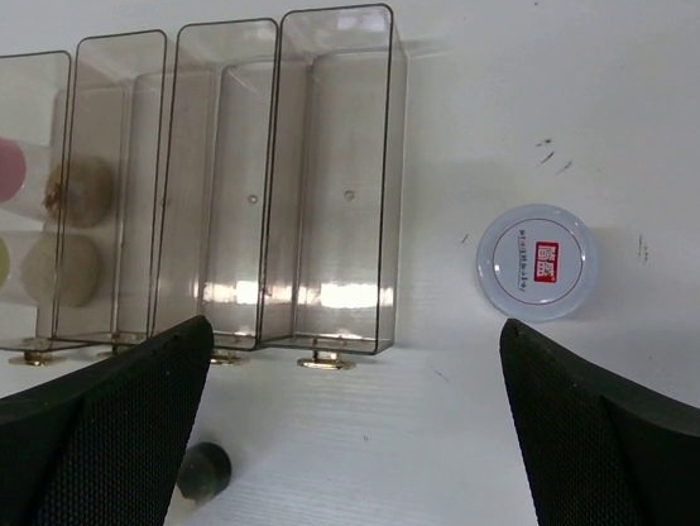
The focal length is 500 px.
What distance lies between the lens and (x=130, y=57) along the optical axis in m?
0.404

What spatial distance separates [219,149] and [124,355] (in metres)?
0.322

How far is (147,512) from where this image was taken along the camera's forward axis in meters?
0.110

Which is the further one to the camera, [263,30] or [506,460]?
[263,30]

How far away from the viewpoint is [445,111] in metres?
0.361

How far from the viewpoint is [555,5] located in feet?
1.135

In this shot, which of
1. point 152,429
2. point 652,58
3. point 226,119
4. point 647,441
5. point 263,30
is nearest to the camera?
point 647,441

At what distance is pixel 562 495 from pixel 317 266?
292mm

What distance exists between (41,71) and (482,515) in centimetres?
49.0

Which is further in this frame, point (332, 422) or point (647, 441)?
point (332, 422)

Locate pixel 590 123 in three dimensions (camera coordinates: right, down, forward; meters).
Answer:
(0.166, -0.097, 0.333)

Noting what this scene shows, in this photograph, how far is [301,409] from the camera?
373 millimetres

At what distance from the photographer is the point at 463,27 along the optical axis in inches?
14.28

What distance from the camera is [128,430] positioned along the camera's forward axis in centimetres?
10.1

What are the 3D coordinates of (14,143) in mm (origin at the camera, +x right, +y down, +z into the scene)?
(-241, -86, 365)

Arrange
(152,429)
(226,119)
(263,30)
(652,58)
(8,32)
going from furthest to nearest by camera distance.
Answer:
(8,32) → (226,119) → (263,30) → (652,58) → (152,429)

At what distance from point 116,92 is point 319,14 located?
0.679 feet

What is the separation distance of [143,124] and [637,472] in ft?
1.465

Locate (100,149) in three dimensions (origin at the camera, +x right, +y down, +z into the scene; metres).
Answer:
(-0.214, -0.097, 0.433)

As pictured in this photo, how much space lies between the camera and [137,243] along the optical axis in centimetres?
42.2

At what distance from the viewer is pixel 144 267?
41.8cm

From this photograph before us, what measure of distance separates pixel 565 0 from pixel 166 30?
32.4 centimetres

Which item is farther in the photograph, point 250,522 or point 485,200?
point 250,522
